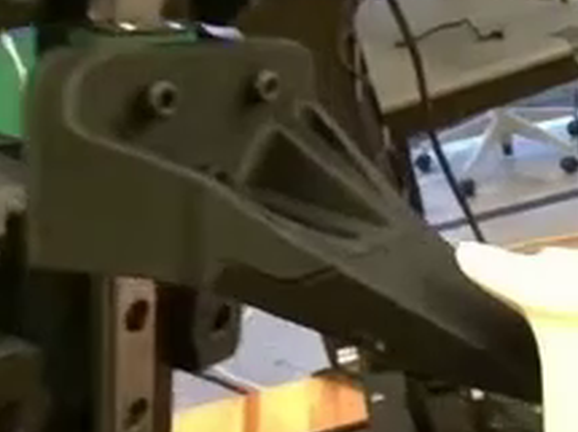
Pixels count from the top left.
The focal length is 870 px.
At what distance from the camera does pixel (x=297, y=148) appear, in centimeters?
~16 cm
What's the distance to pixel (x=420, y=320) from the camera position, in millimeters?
~124 mm
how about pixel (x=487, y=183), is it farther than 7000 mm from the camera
No
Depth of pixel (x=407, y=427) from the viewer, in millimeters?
~652 mm
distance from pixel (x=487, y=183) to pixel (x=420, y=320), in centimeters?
~309 cm
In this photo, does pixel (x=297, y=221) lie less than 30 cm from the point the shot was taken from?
Yes
